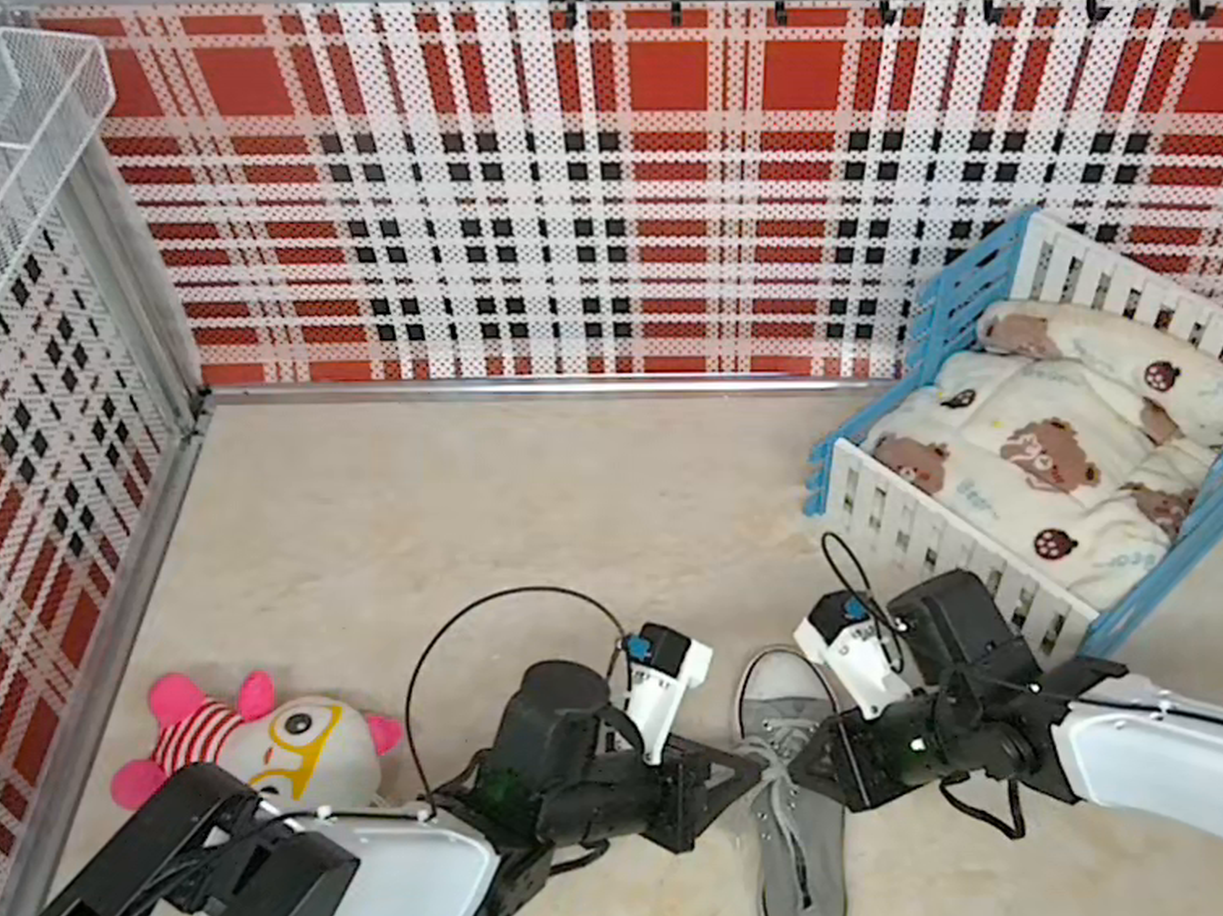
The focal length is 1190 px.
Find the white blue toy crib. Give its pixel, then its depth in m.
(1059, 422), 1.051 m
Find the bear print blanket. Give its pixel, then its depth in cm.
(1094, 453), 103.7 cm
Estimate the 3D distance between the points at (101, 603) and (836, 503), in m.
0.702
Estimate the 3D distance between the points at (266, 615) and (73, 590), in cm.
17.9
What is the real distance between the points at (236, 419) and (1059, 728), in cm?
92.5
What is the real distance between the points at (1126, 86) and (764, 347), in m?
0.439
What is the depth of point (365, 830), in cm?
57.7
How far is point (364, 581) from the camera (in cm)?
109.2
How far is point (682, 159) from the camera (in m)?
1.091
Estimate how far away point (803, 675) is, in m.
0.988
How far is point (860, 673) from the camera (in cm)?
83.5
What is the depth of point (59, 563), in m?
1.050
